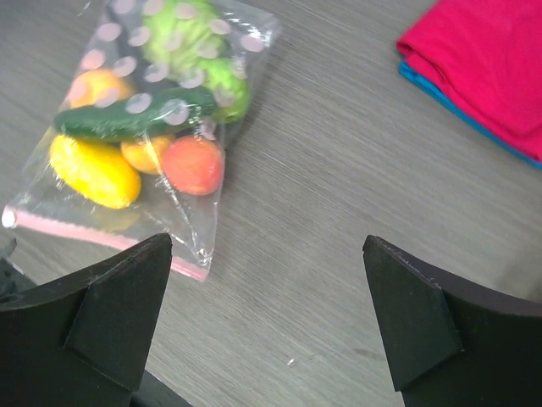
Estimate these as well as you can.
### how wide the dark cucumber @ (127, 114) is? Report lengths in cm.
Measured across, the dark cucumber @ (127, 114) comes to 4.2 cm.

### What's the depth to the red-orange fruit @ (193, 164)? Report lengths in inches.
Relative to the camera, the red-orange fruit @ (193, 164) sits at a depth of 13.4 in.

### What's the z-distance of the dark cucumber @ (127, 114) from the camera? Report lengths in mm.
From where the picture was taken, the dark cucumber @ (127, 114) is about 318 mm away.

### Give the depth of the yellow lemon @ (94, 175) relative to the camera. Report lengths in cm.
The estimated depth of the yellow lemon @ (94, 175) from the camera is 34.9 cm.

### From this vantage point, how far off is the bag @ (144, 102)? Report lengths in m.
In camera coordinates, the bag @ (144, 102) has a depth of 0.320 m.

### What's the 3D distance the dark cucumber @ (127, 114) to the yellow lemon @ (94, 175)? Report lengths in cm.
A straight line from the dark cucumber @ (127, 114) to the yellow lemon @ (94, 175) would be 8.0 cm long.

